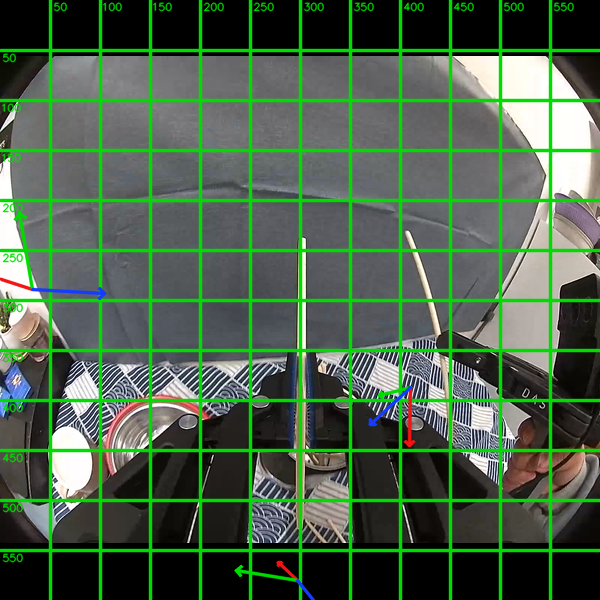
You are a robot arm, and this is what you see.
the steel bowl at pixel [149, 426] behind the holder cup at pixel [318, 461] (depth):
7 cm.
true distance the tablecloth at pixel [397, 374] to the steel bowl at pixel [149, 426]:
49 cm.
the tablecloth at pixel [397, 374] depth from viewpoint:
46 cm.
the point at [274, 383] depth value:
9 cm.
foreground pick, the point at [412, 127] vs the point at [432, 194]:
The point at [412, 127].
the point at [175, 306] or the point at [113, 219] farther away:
The point at [175, 306].
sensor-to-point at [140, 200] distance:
19 cm.
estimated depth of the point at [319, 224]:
27 cm.
